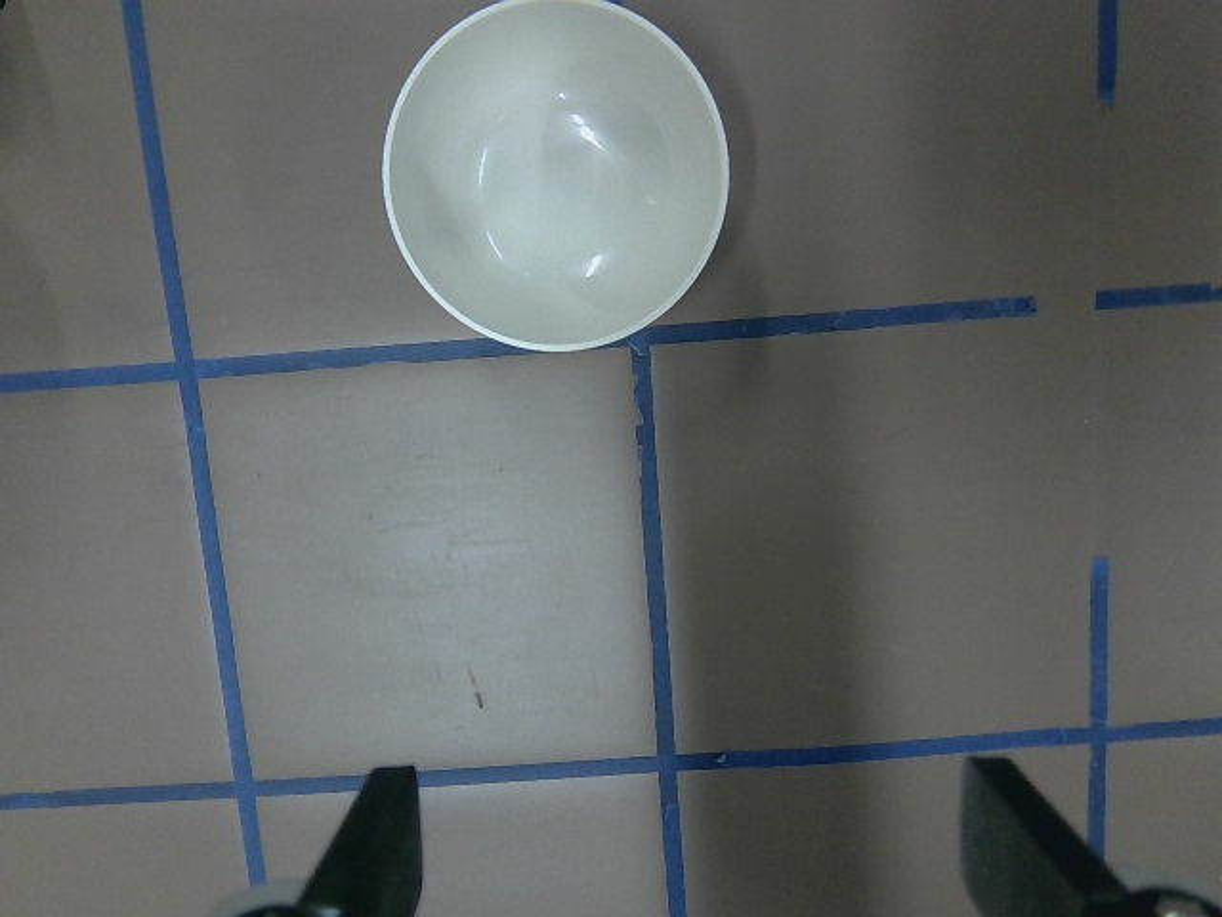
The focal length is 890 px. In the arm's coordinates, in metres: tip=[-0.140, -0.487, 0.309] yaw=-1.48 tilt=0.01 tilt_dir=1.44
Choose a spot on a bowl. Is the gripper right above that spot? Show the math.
Bowl: at (558, 161)
Spot straight below the gripper: (648, 502)
Gap right in the picture ≈ -0.042 m
Gap up in the picture ≈ 0.178 m
Picture right, in the arm's axes = (cos(yaw), sin(yaw)) = (cos(-1.48), sin(-1.48)) = (0.091, -0.996)
Picture up, in the arm's axes = (-sin(yaw), cos(yaw)) = (0.996, 0.091)
Move = gap right × picture right + gap up × picture up = -0.042 × (0.091, -0.996) + 0.178 × (0.996, 0.091) = (0.173, 0.058) m
New position = tip + move = (-0.140, -0.487) + (0.173, 0.058) = (0.033, -0.429) m
Length of the move = √(0.173² + 0.058²) = 0.182 m
Lined up (within 0.02 m)? 0.182 ≥ 0.02, so no
